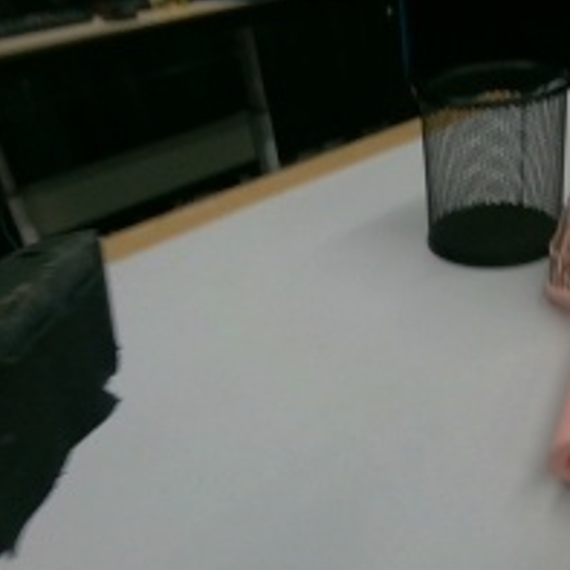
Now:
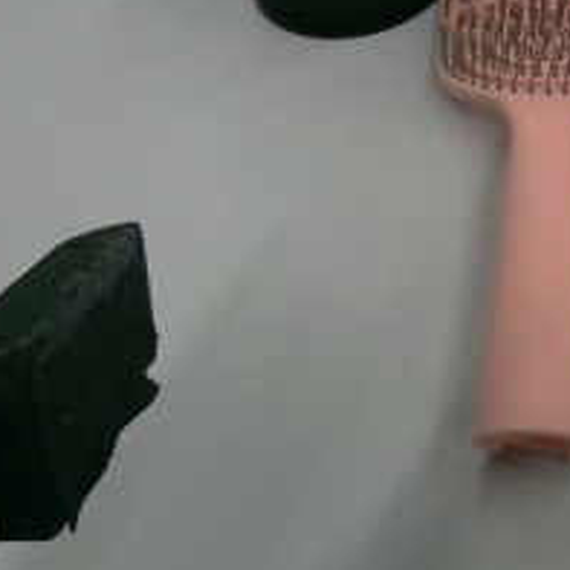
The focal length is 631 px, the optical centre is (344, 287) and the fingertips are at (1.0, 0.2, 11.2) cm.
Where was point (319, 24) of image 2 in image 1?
[468, 258]
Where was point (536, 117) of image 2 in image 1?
out of view
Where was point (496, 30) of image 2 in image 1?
out of view
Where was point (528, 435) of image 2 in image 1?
out of view
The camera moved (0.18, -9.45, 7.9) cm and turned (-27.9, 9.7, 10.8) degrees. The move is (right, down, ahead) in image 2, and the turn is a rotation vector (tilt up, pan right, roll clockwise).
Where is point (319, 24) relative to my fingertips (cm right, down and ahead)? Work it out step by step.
Match in image 1: (468, 258)
Lens distortion: small
With the camera's turn undone = (468, 258) rotated by (27.9, -9.7, -10.8) degrees = (328, -97)
Shift in y = -97 - 24 = -121 px
Pixels from centre = -97 - 287 = -384 px
Depth = (focal length * move down - pixels from centre * move ahead) / shift = (631 * (-9.45) - (-384) * 7.9) / (-121) = (-5962.95 - (-3033.6)) / (-121) = -2929.35 / (-121) = 24.2 cm
Right of the camera = (x - centre x) * depth / focal length = (319 - 344) * 24.2 / 631 = -1.0 cm
Down from the camera = (y - centre y) * depth / focal length = (24 - 287) * 24.2 / 631 = -10.1 cm
Offset = (right, down, depth) - fingertips = (-1.0, -10.1, 24.2) - (1.0, 0.2, 11.2) = (-2.0, -10.3, 13.0) cm
Between the fingers? no
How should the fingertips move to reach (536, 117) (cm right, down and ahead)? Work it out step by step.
Match in image 1: out of view, so can't triangulate
Depth by eye ≈ 18.2 cm
Right of the camera = (x - centre x) * depth / focal length = (536 - 344) * 18.2 / 631 = 5.5 cm
Down from the camera = (y - centre y) * depth / focal length = (117 - 287) * 18.2 / 631 = -4.9 cm
Offset = (right, down, depth) - fingertips = (5.5, -4.9, 18.2) - (1.0, 0.2, 11.2) = (4.5, -5.1, 7.0) cm
Between the fingers? no
